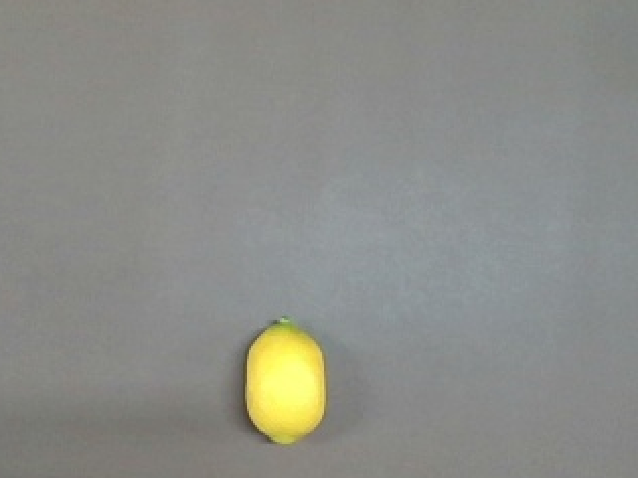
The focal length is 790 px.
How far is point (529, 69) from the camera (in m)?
0.615
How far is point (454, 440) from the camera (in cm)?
62.1
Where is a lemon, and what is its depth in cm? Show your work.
Pixel: (288, 379)
Edge pixels: (285, 319), (285, 444)
Apparent span = 444 − 319 = 125 px
Actual span ≈ 9.3 cm
Depth = focal length × actual span ÷ apparent span = 790 × 9.3 ÷ 125 = 58.8 cm
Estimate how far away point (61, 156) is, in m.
0.622
